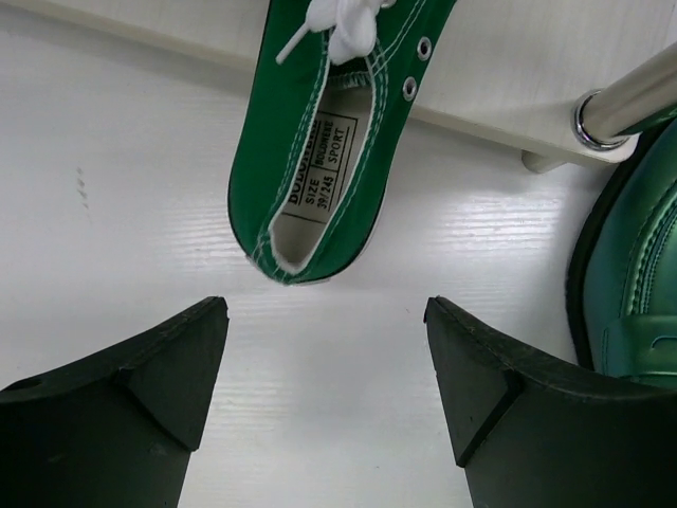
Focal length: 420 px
1. Cropping steadily from the left border, which object starts losing pixels first: the loafer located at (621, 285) or the green canvas sneaker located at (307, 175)?
The green canvas sneaker
2. Which half, top or bottom, does the loafer occupy after the frame is given a three-quarter turn anticlockwise?
Bottom
